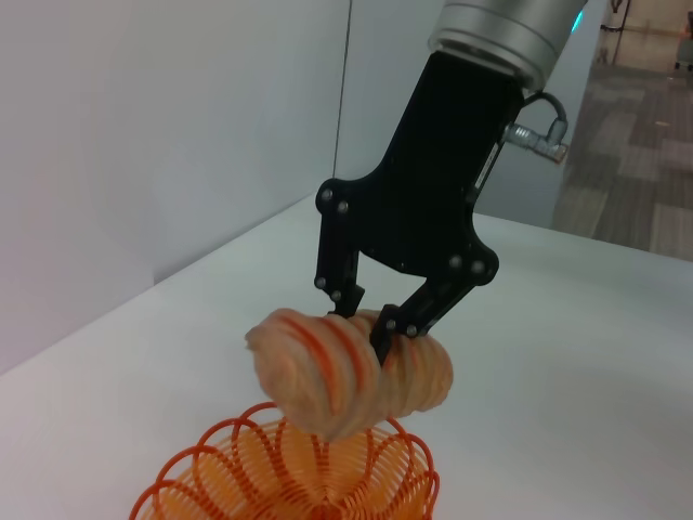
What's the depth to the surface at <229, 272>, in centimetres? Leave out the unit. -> 64.1
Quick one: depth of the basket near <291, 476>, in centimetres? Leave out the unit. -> 35.0
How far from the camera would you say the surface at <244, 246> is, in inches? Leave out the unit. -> 27.5
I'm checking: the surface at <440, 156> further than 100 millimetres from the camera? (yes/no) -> yes
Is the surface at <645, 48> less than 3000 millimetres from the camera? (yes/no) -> no
